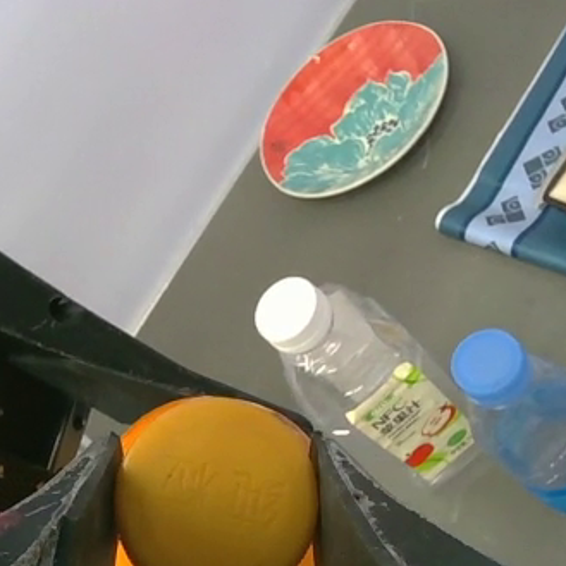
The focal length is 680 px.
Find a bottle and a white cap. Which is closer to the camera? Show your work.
Bottle: at (541, 420), depth ~ 32.2 cm
White cap: at (293, 319), depth ~ 36.5 cm
Depths: 32.2 < 36.5
Closer to the camera: bottle
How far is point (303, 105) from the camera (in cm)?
76.2
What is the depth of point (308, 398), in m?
0.410
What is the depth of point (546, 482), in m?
0.361
